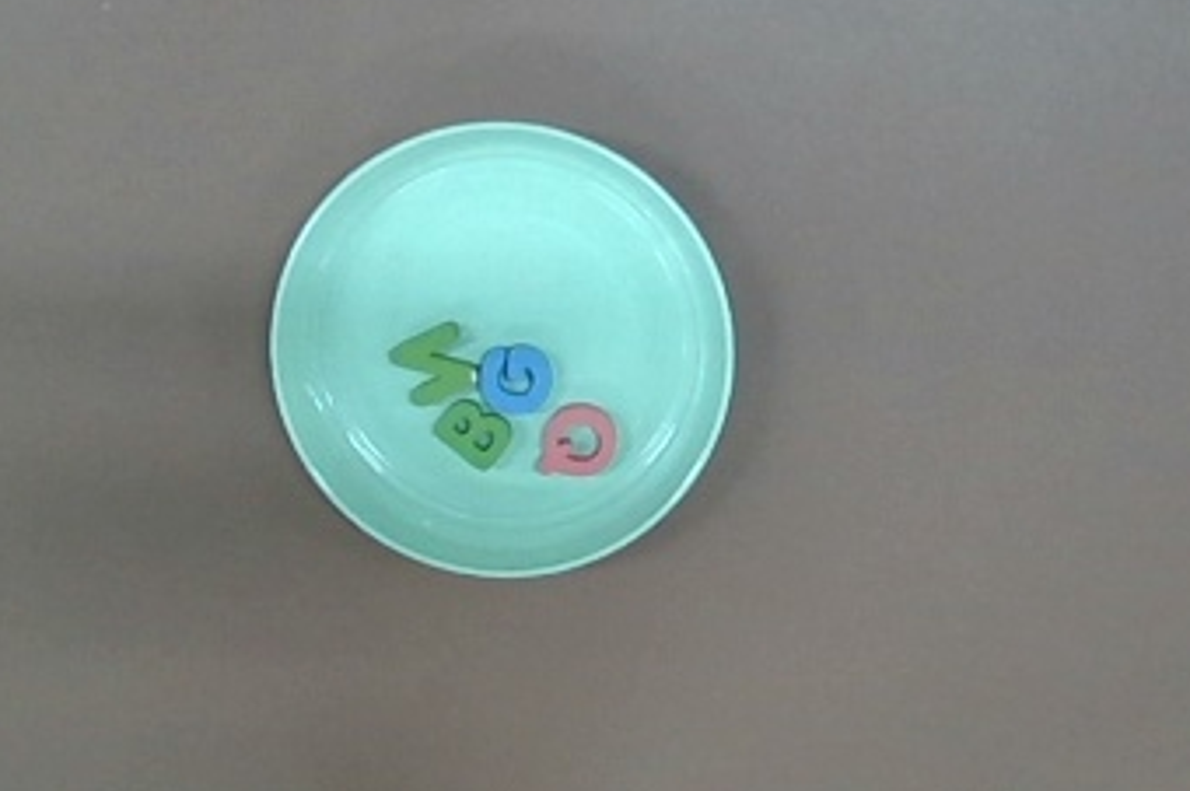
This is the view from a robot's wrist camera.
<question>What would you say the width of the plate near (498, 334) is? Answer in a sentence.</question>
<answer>The physical width of the plate near (498, 334) comes out to 198 mm.</answer>
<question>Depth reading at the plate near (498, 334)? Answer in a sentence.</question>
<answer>The estimated depth of the plate near (498, 334) from the camera is 600 mm.</answer>
